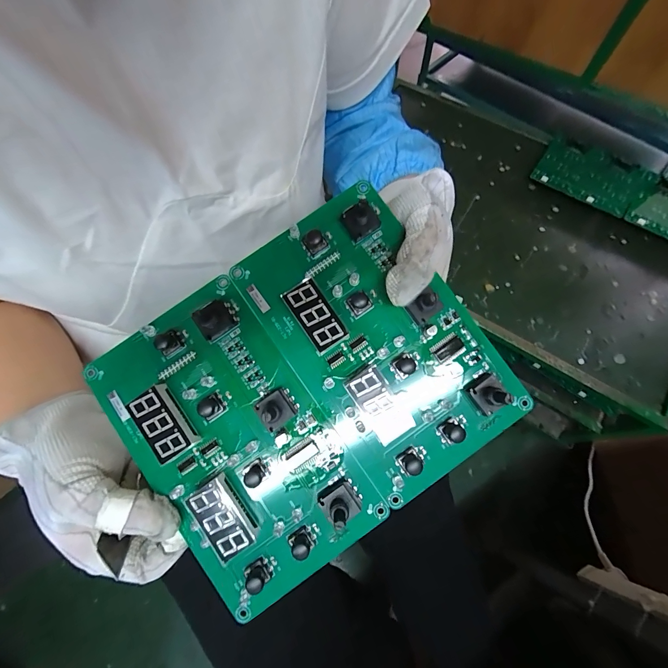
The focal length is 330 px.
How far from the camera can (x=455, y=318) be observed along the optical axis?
18.8cm

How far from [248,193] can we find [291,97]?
0.200 ft

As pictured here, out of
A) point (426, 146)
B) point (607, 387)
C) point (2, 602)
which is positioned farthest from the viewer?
point (2, 602)

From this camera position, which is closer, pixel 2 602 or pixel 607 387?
pixel 607 387

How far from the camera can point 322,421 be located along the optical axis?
0.600 ft

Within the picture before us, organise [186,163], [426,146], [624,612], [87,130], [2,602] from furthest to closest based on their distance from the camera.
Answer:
[2,602]
[624,612]
[426,146]
[186,163]
[87,130]

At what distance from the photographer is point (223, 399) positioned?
0.605ft

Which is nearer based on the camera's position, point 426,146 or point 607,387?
point 426,146

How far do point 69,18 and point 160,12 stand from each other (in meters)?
0.038

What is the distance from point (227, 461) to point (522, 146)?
0.957m

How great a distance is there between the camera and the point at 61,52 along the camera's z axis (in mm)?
141

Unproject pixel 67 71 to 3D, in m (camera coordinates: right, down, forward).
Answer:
(-0.117, -0.116, 0.144)

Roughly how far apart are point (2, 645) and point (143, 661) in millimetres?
364

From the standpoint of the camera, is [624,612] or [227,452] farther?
[624,612]

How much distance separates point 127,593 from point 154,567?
0.801 metres

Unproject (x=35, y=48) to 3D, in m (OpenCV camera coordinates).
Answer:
(-0.124, -0.118, 0.135)

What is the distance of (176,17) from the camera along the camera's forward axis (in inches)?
6.14

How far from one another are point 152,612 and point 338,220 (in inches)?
37.23

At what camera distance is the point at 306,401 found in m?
0.184

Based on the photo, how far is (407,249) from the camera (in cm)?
17.2

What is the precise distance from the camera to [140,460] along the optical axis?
183mm

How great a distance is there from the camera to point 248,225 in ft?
0.739

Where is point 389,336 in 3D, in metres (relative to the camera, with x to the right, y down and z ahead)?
(0.032, 0.001, 0.188)
